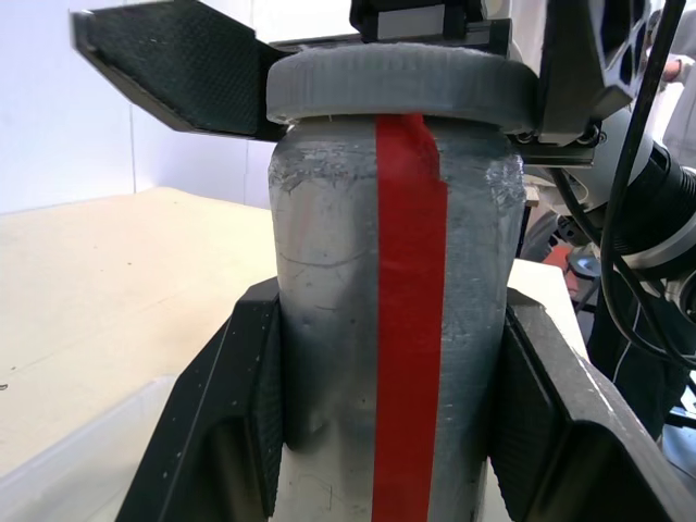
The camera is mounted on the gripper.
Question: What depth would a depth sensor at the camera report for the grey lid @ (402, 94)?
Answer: Approx. 6.0cm.

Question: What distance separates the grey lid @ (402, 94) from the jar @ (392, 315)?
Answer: Approx. 3.2cm.

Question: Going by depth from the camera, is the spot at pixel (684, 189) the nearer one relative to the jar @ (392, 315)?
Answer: No.

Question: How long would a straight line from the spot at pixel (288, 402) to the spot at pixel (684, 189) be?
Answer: Approx. 24.0cm.

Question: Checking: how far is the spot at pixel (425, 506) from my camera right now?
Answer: Approx. 7.1cm.

